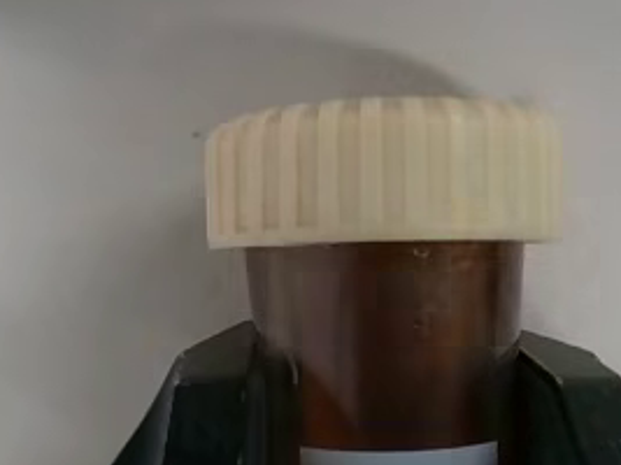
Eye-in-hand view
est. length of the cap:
3.2 cm.
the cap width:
1.2 cm.
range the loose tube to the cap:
2.0 cm.
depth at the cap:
7.4 cm.
